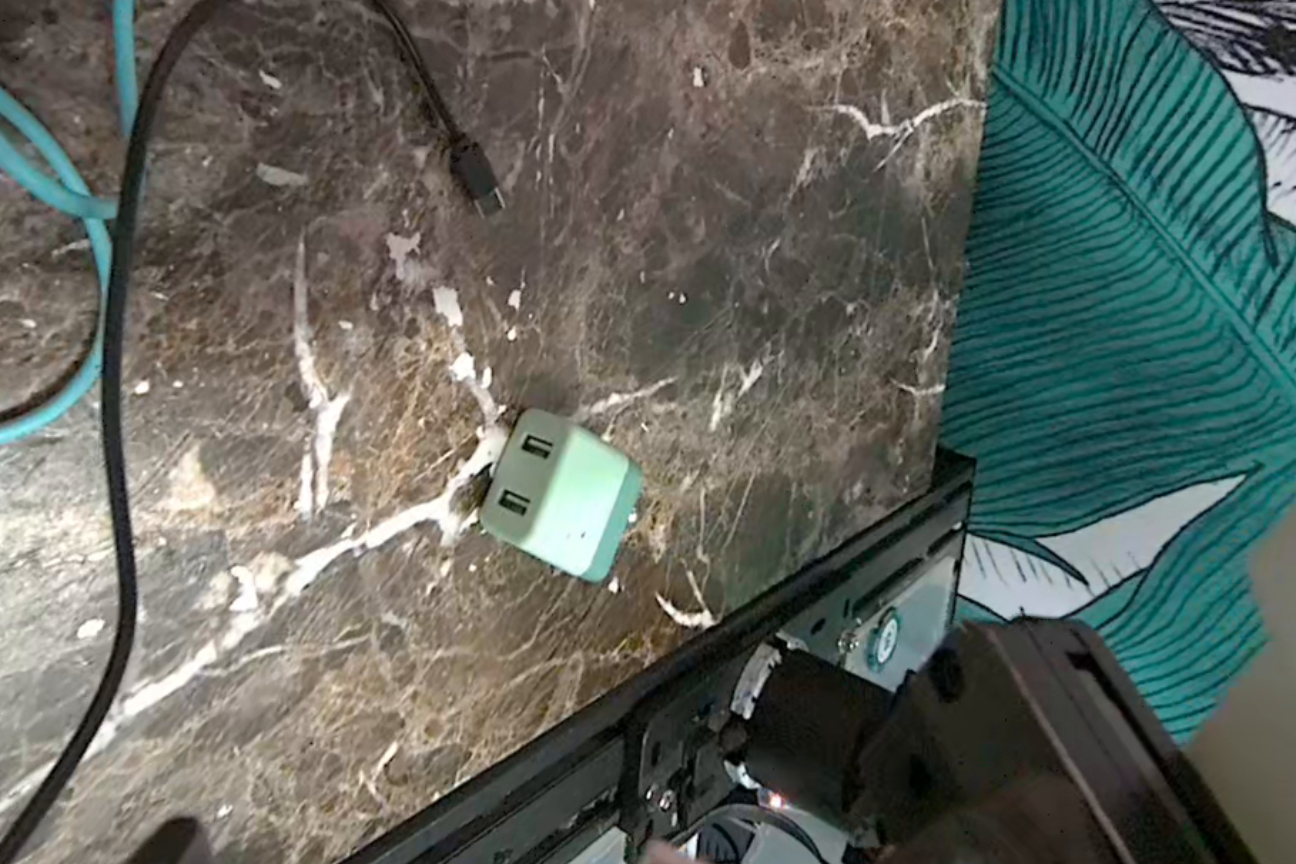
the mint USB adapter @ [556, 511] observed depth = 0.296 metres.
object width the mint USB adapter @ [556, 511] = 0.049 metres.
